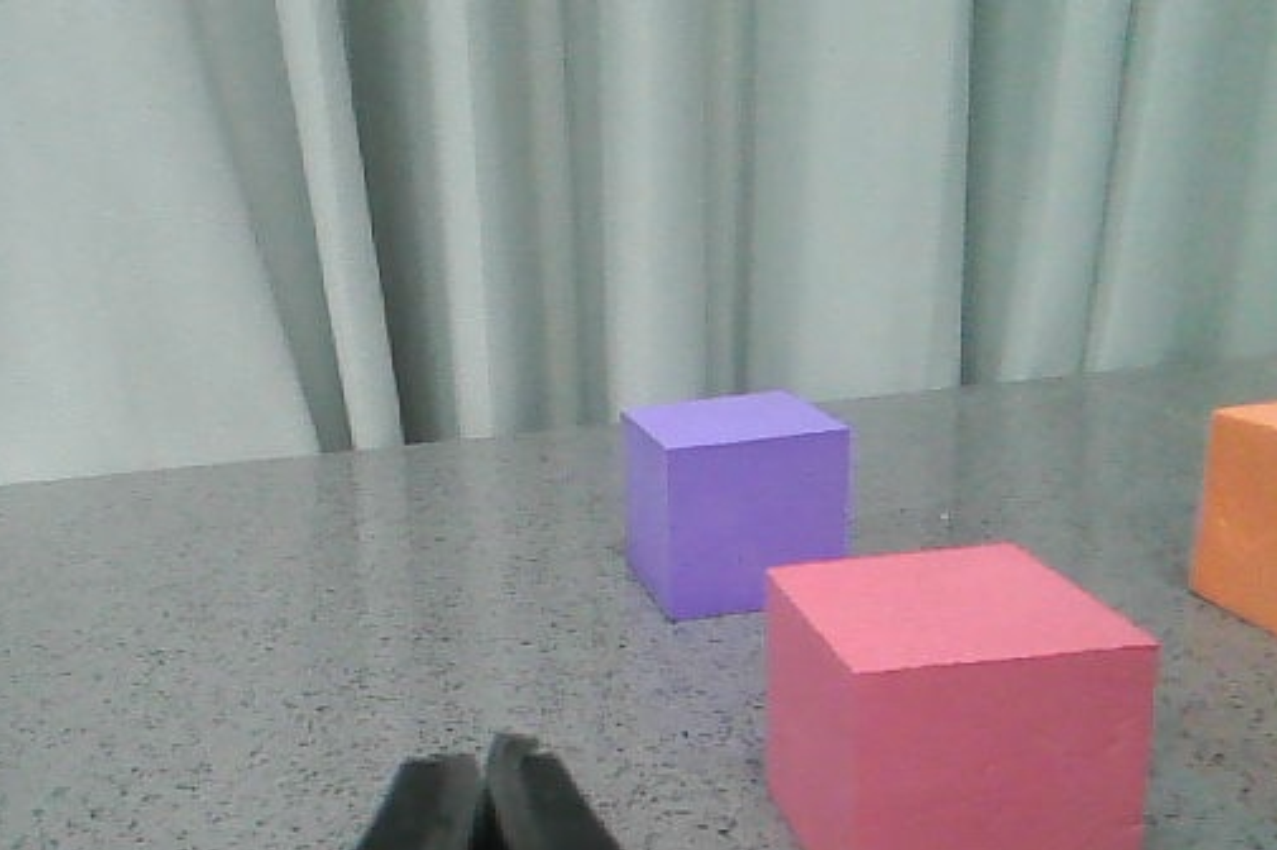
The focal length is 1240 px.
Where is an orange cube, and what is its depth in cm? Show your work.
Position in the image: (1247, 514)
Edge pixels: (1236, 406), (1236, 615)
Span in the image = 615 − 406 = 209 px
True span ≈ 6.4 cm
Distance = focal length × true span ÷ span in the image = 1240 × 6.4 ÷ 209 = 38.0 cm
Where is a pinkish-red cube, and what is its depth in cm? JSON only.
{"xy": [957, 729], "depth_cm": 24.1}
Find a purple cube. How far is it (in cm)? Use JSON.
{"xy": [734, 497], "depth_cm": 39.8}
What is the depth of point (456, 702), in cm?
36.8
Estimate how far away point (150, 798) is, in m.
0.33
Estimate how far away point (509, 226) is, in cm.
64.1
